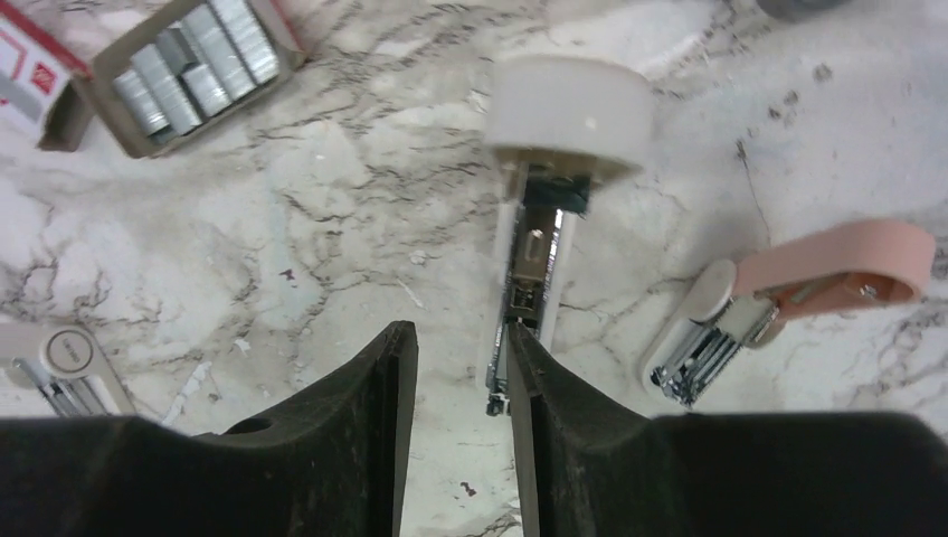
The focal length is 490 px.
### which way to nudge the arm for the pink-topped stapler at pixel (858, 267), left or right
right

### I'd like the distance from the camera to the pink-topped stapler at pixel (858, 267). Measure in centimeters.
12.4 centimeters

